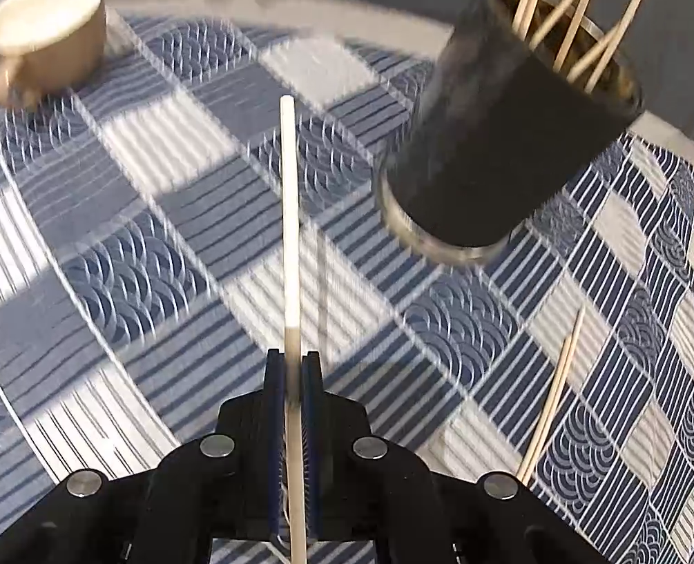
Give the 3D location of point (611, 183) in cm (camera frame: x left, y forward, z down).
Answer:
(-29.6, 39.4, -10.1)

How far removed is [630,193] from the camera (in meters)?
0.393

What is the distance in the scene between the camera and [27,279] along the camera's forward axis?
8.13 inches

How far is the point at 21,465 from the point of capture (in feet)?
0.559

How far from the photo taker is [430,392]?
25.7 centimetres

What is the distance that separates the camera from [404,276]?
11.03 inches

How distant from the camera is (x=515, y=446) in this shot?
0.261 m

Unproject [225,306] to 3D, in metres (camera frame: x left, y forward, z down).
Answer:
(0.070, 0.239, 0.015)

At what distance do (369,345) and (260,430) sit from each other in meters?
0.175

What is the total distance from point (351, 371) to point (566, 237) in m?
0.232

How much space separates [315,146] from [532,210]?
0.521 feet

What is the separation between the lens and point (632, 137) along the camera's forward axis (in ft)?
1.465

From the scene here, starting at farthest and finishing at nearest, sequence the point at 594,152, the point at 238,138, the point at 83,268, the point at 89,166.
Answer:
the point at 238,138 > the point at 89,166 > the point at 83,268 > the point at 594,152

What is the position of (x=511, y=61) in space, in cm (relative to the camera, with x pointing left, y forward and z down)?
(-7.6, 16.0, -9.5)

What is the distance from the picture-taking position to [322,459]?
0.077m

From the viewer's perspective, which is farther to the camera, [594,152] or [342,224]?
[342,224]

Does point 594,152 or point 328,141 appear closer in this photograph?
point 594,152

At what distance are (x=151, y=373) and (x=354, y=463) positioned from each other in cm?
17.5

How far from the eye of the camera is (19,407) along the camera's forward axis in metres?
0.181

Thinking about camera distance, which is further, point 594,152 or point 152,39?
point 152,39

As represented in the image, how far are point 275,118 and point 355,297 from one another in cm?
14.7

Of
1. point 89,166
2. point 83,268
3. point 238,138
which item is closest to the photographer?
point 83,268

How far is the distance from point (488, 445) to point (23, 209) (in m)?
0.347
